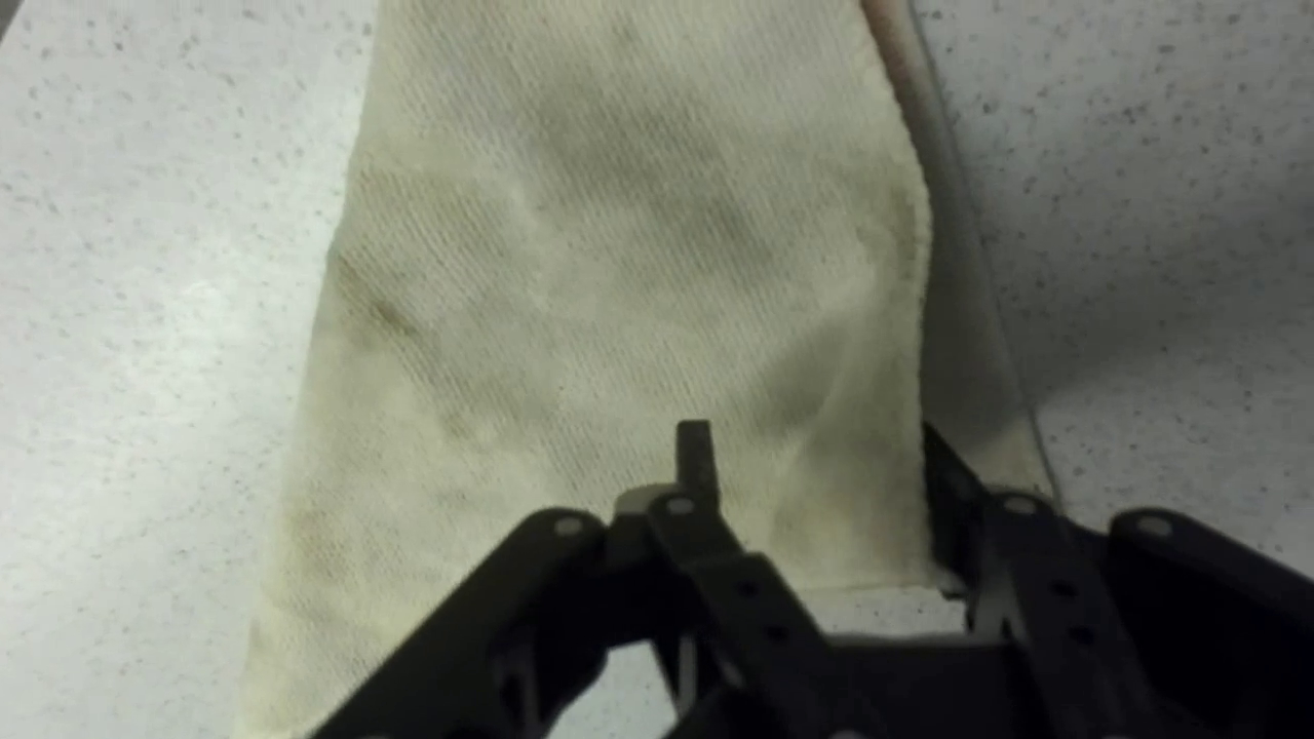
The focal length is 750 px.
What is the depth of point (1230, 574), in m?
0.106
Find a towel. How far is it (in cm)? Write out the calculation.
Pixel: (631, 249)
Edge pixels: (307, 369), (918, 369)
Span in the image = 918 - 307 = 611 px
Real span ≈ 15.9 cm
Depth = focal length * real span / span in the image = 750 * 15.9 / 611 = 19.5 cm
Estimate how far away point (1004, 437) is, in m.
0.197
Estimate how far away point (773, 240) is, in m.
0.179
